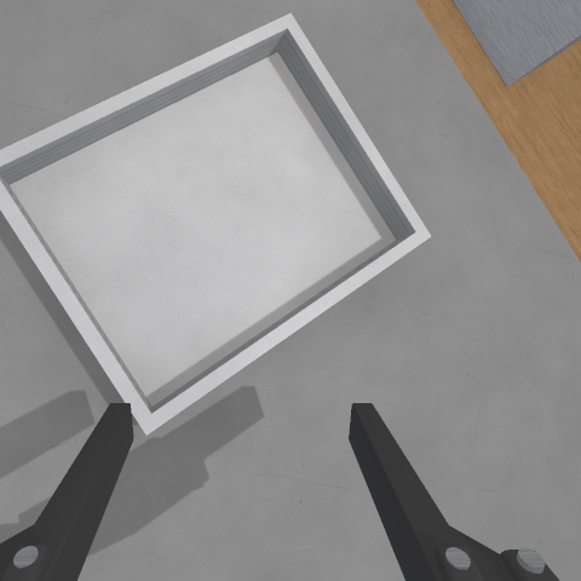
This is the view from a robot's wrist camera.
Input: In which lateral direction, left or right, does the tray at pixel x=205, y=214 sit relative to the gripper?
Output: Left
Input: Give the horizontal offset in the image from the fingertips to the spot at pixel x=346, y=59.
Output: 5.8 cm to the right
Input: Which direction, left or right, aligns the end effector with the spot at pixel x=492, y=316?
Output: Right
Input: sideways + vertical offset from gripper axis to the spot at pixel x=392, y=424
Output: 7.7 cm to the right; 3.6 cm down
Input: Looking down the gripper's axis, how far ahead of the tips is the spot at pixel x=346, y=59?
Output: 12.2 cm
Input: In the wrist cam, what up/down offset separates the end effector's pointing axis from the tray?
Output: 6.7 cm up
